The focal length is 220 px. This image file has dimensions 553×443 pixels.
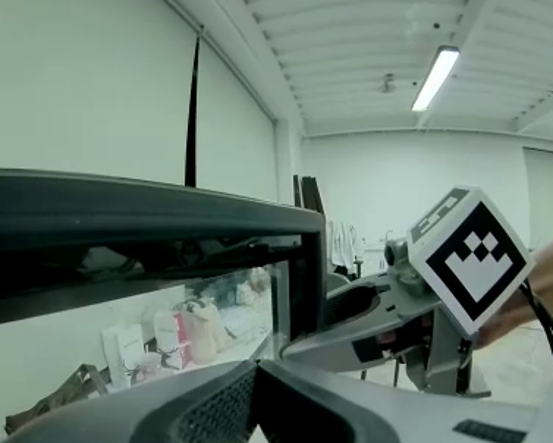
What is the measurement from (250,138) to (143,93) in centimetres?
142.6

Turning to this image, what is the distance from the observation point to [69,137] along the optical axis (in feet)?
2.099

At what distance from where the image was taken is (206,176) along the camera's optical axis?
1544 mm

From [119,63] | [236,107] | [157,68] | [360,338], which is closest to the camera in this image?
[360,338]

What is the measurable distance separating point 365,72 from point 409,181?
1.929 meters

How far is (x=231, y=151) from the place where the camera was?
6.334 feet

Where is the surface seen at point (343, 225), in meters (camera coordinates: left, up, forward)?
(-0.851, -0.037, 2.769)

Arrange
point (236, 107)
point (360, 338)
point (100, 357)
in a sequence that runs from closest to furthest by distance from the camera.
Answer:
1. point (360, 338)
2. point (100, 357)
3. point (236, 107)

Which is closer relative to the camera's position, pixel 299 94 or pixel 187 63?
pixel 187 63

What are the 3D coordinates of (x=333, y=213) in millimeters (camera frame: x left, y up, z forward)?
(-1004, 151, 3883)

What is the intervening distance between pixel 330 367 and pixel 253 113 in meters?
2.708

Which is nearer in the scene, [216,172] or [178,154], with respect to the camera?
[178,154]

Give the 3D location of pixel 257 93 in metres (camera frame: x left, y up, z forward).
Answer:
(0.204, 1.534, 2.497)

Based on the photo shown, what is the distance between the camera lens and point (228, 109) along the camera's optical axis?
1905mm

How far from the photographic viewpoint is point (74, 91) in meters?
0.636

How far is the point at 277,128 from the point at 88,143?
2.808 m

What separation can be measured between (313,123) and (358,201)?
160.4 centimetres

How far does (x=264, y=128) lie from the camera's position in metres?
2.851

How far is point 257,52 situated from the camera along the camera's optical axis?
6.494 feet

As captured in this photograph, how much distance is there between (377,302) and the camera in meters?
0.153

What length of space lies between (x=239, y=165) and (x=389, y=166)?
9.247ft

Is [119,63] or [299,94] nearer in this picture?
[119,63]

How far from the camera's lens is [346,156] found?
152.52 inches
